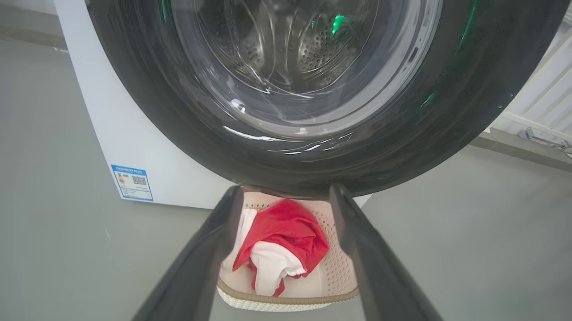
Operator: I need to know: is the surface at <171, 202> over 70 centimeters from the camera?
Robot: no
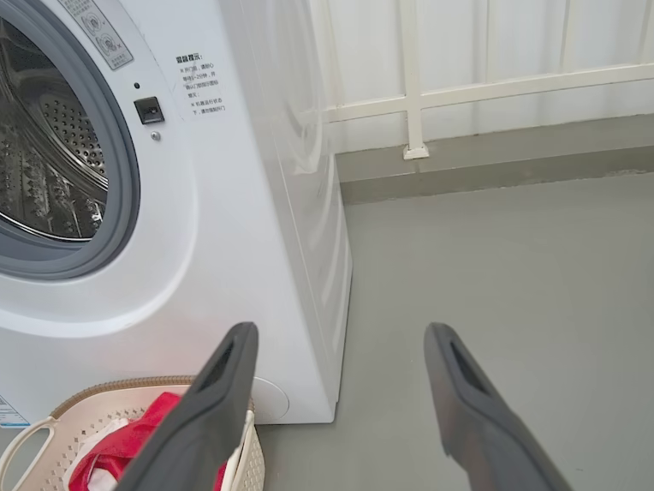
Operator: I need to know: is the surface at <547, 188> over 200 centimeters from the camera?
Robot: no
